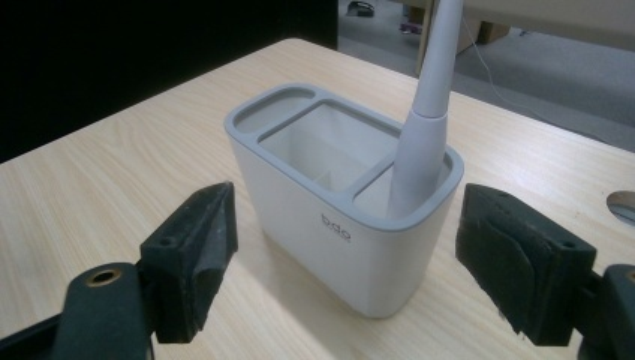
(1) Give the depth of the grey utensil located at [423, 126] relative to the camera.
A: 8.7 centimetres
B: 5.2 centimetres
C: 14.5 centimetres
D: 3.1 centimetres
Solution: C
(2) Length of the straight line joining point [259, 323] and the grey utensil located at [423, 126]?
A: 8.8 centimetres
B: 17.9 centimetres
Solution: B
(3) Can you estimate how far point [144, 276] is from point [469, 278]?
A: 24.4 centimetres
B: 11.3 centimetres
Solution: A
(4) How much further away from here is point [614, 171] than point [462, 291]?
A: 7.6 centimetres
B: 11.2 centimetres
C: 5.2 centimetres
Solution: A
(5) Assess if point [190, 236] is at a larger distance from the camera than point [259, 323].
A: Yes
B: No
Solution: B
